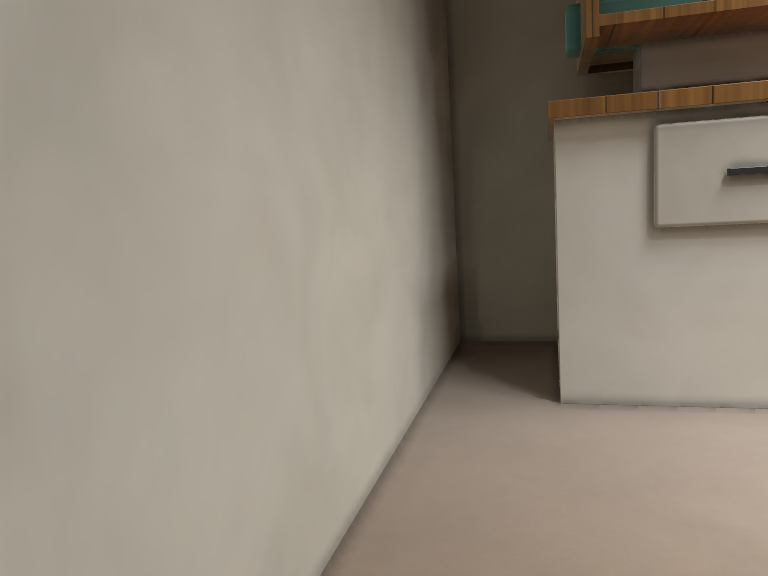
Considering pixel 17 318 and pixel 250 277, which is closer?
pixel 17 318

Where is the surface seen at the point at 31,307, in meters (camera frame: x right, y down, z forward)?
(-0.304, 0.017, 0.536)

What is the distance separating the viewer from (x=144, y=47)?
0.694 m

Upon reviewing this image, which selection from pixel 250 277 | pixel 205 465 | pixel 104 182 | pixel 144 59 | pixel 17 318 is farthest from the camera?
pixel 250 277

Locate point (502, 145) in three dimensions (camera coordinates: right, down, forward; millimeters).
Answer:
(533, -641, 2801)

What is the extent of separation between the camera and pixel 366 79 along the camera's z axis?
1.541m

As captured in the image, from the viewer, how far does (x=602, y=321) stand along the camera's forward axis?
6.417 ft

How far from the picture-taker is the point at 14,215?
20.52 inches

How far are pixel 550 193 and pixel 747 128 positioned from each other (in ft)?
3.510

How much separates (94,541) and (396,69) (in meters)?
1.566

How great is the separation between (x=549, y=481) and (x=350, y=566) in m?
0.553

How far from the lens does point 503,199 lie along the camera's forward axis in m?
2.835

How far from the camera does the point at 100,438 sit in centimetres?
61.4

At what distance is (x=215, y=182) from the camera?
83.5 centimetres

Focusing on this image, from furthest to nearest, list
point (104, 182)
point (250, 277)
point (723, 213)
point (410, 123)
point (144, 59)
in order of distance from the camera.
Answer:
point (410, 123) → point (723, 213) → point (250, 277) → point (144, 59) → point (104, 182)

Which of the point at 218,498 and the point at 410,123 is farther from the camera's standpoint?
the point at 410,123

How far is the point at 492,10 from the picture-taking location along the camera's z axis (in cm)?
272.7

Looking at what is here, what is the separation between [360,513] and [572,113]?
126.4 centimetres

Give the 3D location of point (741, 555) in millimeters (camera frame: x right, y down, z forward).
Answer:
(661, 495, 1152)

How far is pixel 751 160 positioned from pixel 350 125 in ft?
3.822

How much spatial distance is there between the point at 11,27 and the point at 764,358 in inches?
79.15

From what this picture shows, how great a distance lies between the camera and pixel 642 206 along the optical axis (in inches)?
73.86

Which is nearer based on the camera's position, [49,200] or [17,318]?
[17,318]
